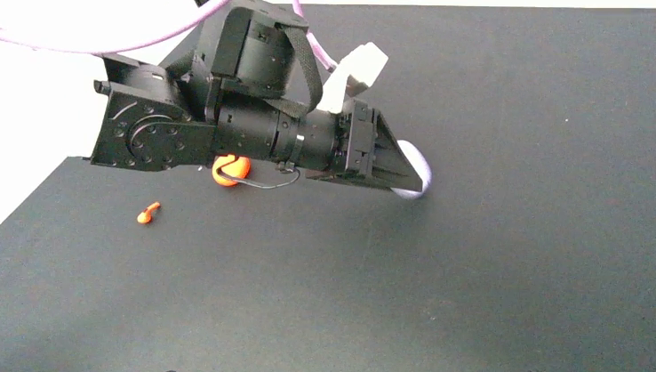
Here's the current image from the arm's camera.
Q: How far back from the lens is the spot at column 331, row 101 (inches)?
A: 13.3
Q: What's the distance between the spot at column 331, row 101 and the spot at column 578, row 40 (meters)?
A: 0.379
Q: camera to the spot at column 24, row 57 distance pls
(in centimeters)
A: 63.3
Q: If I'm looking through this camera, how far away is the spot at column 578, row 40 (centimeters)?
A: 48.8
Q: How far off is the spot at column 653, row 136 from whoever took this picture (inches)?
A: 15.1
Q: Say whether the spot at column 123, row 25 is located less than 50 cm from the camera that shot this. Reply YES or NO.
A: NO
